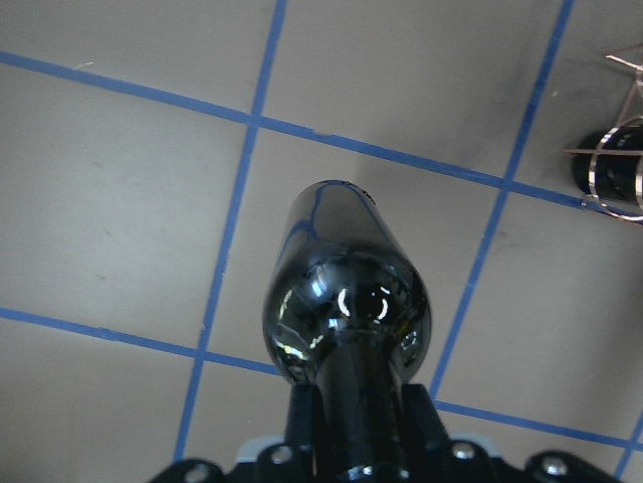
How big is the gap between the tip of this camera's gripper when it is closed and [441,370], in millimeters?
352

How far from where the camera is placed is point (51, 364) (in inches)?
18.46

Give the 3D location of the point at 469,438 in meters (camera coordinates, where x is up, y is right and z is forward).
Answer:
(-0.051, 0.037, 0.119)

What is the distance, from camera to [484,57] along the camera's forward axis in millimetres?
418

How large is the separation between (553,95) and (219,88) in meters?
0.305

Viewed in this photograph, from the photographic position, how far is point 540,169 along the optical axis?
1.450 feet

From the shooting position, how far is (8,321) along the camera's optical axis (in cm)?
45.8

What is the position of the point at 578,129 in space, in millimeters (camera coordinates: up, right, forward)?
(102, 235, 435)

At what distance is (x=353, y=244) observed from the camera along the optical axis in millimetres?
188

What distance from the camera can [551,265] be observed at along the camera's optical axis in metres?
0.463

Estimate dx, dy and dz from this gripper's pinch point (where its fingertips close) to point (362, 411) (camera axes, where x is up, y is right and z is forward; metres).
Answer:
(0.014, -0.001, -0.035)

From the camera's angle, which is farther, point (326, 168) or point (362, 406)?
point (326, 168)

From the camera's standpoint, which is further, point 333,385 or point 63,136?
point 63,136

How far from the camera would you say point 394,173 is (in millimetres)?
438

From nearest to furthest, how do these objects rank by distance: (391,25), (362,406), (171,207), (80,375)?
1. (362,406)
2. (391,25)
3. (171,207)
4. (80,375)

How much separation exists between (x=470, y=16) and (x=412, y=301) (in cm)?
33.2

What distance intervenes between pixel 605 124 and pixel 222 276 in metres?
0.392

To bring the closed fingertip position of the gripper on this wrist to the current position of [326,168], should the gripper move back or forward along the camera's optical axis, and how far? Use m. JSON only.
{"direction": "forward", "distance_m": 0.276}

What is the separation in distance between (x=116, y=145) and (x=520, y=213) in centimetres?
38.7

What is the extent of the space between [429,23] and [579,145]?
18.2 centimetres

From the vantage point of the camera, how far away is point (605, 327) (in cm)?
48.1

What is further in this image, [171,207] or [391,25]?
[171,207]

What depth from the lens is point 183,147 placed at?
1.399 ft

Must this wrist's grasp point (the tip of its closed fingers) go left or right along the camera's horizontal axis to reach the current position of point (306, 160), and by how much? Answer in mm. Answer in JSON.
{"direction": "left", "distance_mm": 30}

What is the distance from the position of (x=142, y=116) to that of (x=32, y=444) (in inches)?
14.40

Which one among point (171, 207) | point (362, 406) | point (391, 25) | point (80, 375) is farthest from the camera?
point (80, 375)

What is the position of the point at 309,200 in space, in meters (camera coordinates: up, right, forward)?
(0.022, -0.010, 0.278)
